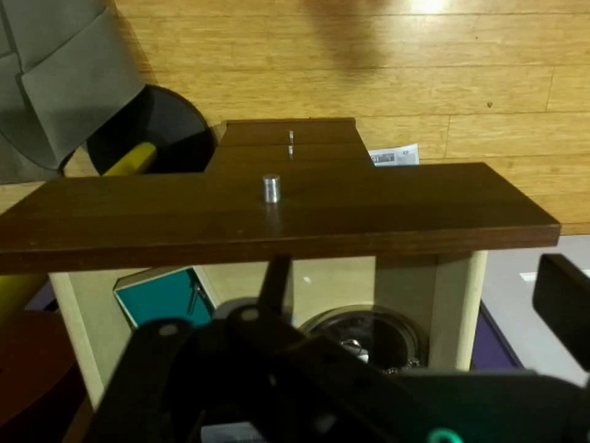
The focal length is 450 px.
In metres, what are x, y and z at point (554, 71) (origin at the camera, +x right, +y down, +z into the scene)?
(0.756, -0.440, 1.269)

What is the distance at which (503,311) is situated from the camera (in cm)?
112.2

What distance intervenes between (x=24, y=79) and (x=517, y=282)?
1366 mm

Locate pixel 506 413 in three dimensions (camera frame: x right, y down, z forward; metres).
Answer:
(0.040, 0.036, 0.082)

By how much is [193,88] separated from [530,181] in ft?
3.54

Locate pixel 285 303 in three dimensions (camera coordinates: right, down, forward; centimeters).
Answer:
(-0.3, 2.4, 13.4)

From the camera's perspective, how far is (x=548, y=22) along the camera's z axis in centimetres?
121.1

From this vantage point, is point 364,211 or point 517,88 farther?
point 517,88

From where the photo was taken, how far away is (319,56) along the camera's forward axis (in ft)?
4.10

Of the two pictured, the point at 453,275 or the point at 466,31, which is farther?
the point at 466,31

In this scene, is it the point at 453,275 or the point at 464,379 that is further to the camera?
the point at 453,275

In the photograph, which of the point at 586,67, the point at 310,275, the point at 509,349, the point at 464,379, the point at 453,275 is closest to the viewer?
the point at 464,379

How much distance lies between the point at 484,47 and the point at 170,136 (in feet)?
3.01

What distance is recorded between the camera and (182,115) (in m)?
1.28

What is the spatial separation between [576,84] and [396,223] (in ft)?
4.41

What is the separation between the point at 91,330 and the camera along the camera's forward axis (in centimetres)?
33.5

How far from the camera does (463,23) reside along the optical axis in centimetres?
121.2

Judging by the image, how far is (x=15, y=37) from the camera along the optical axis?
112.7cm

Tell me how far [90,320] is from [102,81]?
3.185 ft

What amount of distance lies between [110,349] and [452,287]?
0.901 ft

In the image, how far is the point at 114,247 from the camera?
0.26 metres

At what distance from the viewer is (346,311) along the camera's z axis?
41.3cm

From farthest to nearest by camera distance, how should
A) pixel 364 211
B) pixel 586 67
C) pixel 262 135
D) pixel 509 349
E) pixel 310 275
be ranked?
pixel 586 67 → pixel 262 135 → pixel 509 349 → pixel 310 275 → pixel 364 211
